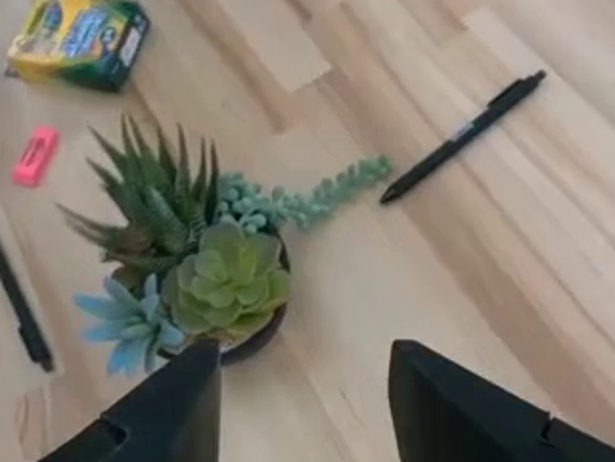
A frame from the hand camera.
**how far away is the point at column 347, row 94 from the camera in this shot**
46.7 centimeters

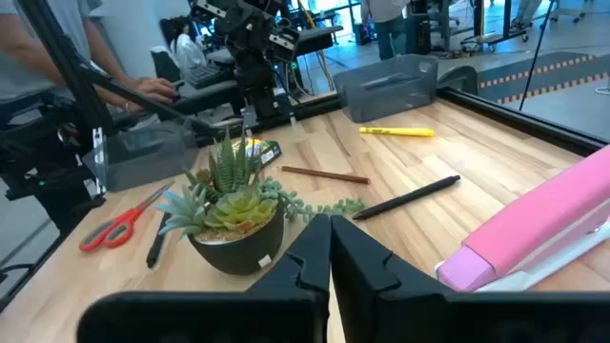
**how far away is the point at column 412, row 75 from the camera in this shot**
71.5 centimeters

